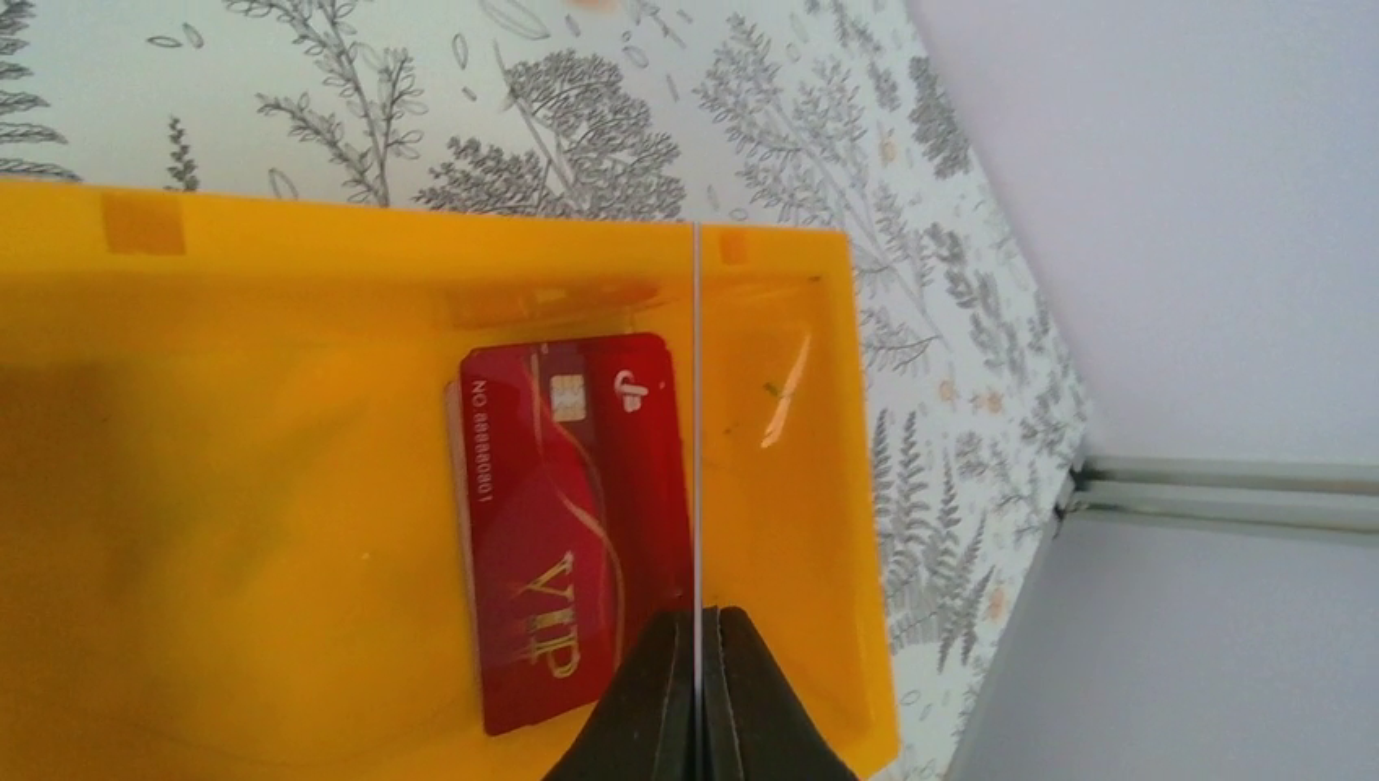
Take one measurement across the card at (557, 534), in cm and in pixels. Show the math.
Physical size ≈ 5.5 cm
Edges: (464, 544), (689, 520)
Size in pixels = sqrt((689 - 464)^2 + (544 - 520)^2) = 226 px
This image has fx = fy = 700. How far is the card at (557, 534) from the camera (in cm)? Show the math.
Distance = focal length * physical size / size in pixels = 700 * 5.5 / 226 = 17.0 cm
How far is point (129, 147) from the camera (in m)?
0.138
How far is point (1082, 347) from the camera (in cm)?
38.6
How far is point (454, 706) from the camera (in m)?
0.168
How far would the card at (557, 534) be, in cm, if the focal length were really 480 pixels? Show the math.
Distance = focal length * physical size / size in pixels = 480 * 5.5 / 226 = 11.7 cm
